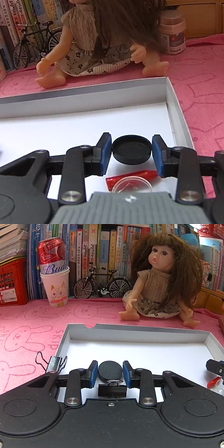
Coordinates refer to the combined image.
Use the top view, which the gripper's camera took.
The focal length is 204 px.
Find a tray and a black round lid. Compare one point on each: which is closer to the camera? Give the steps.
Tray: at (79, 98), depth ≈ 24.1 cm
Black round lid: at (132, 147), depth ≈ 15.0 cm
Compare the depths: 15.0 < 24.1
Closer: black round lid
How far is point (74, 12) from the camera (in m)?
0.315
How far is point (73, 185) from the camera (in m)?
0.064
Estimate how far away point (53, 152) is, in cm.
19.8
